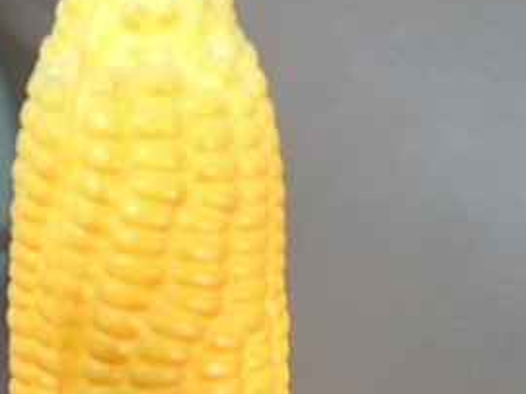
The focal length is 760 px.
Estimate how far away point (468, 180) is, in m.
0.433
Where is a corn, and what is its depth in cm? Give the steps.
Location: (149, 318)
Endpoints: (10, 253), (283, 253)
Size in pixels = 283 - 10 = 273 px
True size ~ 4.2 cm
Distance = focal length * true size / size in pixels = 760 * 4.2 / 273 = 11.7 cm
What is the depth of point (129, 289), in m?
0.108
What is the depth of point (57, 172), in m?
0.108
